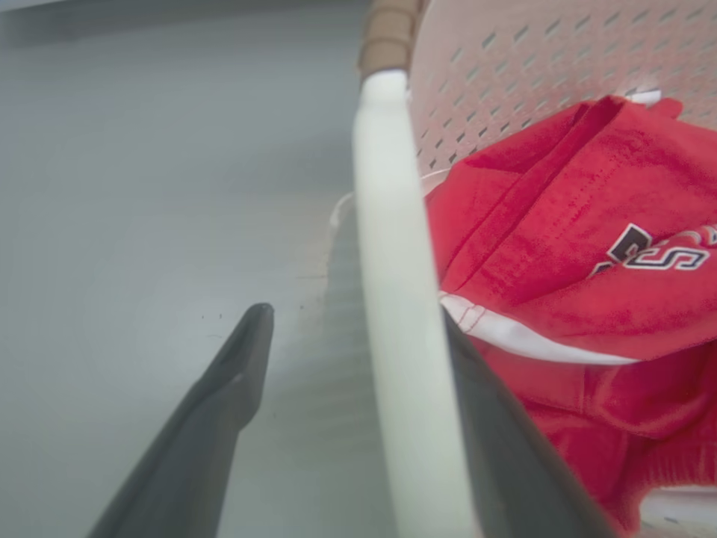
Operator: distance from camera to the surface at (33, 424) in cm?
Robot: 18.7 centimeters.
Operator: From the camera, how far is the surface at (16, 246) in cm?
Robot: 19.4 centimeters.
Operator: From where the camera is, is the surface at (28, 373) the more distant one compared to the surface at (681, 287)? Answer yes or no.
Robot: Yes.
Operator: Report the point-to-point distance between the surface at (187, 230) and the surface at (16, 246). Give it in cm.
Robot: 9.6 centimeters.
